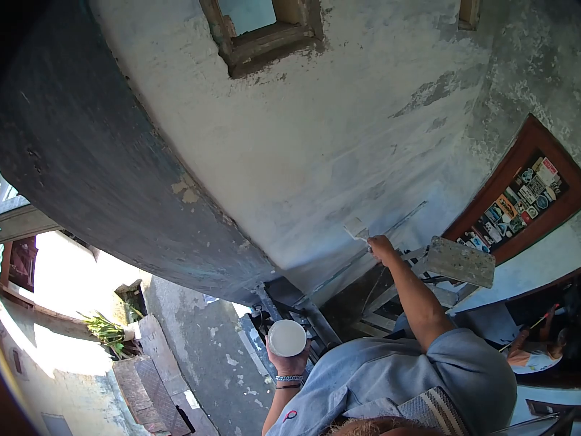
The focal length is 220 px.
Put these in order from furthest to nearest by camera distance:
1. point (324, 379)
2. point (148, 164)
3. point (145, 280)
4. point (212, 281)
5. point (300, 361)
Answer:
point (145, 280) → point (212, 281) → point (300, 361) → point (324, 379) → point (148, 164)

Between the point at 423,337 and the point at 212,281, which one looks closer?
the point at 423,337

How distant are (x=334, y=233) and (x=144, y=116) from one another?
0.752 m

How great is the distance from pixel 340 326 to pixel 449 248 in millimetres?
1425

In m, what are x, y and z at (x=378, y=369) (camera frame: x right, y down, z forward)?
(0.128, 0.232, 0.264)

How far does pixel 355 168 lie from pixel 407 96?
0.248 metres

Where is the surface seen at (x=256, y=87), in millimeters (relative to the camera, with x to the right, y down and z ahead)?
(-50, -178, 268)

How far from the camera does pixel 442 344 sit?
240 millimetres

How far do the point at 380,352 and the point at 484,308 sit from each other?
6.244ft

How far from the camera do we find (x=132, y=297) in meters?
2.248

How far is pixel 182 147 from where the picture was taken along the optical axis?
0.279 m

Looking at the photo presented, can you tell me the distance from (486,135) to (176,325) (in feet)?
9.717

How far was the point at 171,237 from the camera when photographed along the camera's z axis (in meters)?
0.367

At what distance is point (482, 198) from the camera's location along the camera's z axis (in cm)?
86.0

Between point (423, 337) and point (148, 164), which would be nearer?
point (148, 164)

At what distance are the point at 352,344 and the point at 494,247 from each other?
3.727 feet

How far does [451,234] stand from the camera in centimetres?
125.6

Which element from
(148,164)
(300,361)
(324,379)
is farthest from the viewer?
(300,361)

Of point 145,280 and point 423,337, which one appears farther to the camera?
point 145,280

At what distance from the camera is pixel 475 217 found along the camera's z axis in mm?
982

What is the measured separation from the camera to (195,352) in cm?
185.8

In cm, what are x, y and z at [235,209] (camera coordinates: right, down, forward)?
(-11.0, -1.6, 44.3)

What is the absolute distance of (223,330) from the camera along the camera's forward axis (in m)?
2.008
